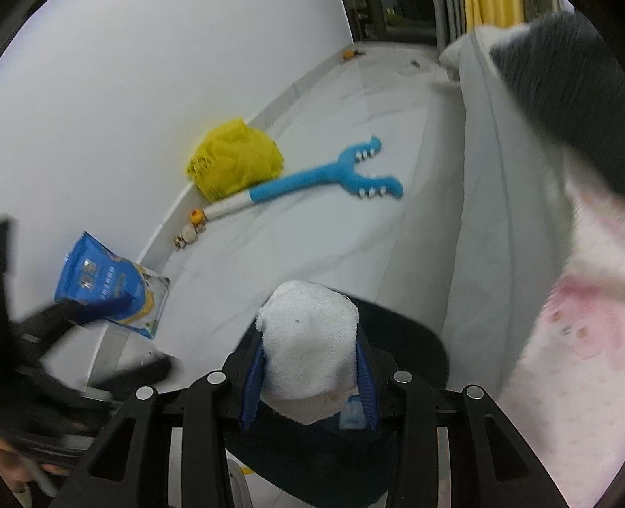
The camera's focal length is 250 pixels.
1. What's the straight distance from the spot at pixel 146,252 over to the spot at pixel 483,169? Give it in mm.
~902 mm.
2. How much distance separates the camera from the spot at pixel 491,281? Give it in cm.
~17.0 cm.
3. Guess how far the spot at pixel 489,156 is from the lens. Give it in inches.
~9.9 in.
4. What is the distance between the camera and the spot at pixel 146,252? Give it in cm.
~69.7 cm.
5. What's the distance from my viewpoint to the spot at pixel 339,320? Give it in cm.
~10.6 cm.
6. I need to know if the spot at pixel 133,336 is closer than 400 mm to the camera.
No.
